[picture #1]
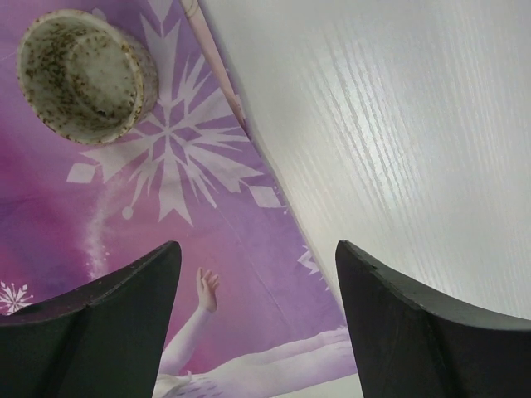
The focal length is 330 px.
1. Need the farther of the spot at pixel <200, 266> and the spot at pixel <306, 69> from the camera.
the spot at pixel <200, 266>
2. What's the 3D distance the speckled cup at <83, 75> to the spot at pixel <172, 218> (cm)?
approximately 11.5 centimeters
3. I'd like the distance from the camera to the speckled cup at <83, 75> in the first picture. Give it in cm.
approximately 21.1 centimeters
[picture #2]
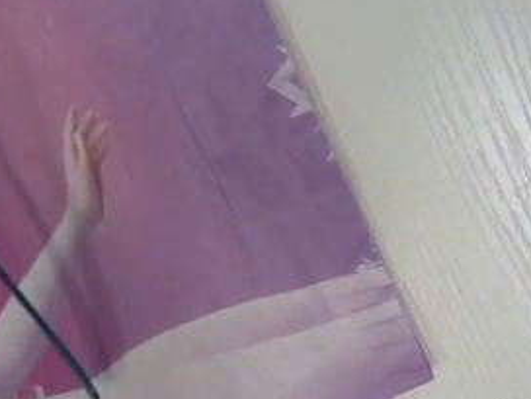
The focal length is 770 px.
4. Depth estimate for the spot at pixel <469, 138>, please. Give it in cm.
approximately 30.5 centimeters
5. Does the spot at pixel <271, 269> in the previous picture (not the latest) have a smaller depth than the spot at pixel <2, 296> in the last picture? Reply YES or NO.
YES
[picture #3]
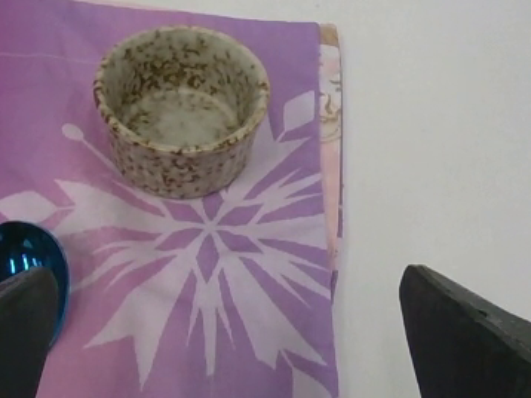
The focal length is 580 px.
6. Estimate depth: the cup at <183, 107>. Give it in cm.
approximately 27.6 centimeters
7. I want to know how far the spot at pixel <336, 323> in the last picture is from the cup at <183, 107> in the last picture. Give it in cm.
approximately 12.3 centimeters
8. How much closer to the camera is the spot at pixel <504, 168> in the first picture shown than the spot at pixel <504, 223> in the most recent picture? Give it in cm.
3.8 centimeters
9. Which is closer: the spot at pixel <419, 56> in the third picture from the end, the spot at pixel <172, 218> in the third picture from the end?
the spot at pixel <419, 56> in the third picture from the end
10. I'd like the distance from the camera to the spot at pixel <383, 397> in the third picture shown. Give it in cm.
approximately 21.7 centimeters
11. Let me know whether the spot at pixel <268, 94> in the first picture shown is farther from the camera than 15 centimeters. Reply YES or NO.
YES
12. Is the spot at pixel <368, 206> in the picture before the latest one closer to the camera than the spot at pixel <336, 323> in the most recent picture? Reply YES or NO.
NO
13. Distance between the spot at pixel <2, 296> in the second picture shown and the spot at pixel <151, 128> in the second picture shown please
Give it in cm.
approximately 10.2 centimeters
